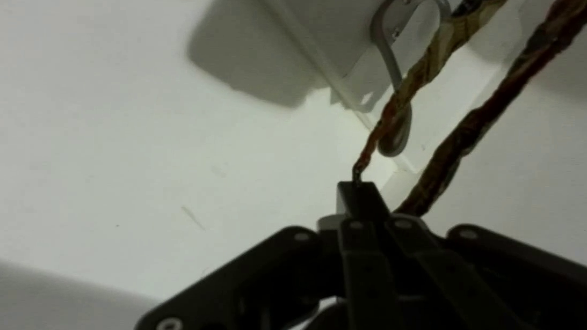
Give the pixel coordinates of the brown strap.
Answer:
(417, 77)

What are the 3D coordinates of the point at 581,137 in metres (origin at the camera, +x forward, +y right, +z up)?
(0.251, 0.181, 0.017)

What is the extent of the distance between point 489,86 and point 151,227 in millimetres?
258

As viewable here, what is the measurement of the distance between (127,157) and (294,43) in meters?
0.10

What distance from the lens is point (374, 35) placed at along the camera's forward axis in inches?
8.16

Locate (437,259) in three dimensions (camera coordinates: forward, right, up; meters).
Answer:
(0.102, 0.037, -0.024)

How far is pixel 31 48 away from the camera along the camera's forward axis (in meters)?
0.14

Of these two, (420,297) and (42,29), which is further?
(42,29)

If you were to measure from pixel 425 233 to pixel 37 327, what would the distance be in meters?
0.19

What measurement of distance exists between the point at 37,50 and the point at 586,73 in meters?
0.31

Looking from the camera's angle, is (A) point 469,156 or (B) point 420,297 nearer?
(B) point 420,297

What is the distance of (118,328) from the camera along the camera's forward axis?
22.2 centimetres

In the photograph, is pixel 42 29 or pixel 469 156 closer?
pixel 42 29

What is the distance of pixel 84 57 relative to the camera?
156 millimetres

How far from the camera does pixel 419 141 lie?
28.5cm

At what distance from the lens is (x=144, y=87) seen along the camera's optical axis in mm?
174

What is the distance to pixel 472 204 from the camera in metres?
0.27

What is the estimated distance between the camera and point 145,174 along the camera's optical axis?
0.634 feet
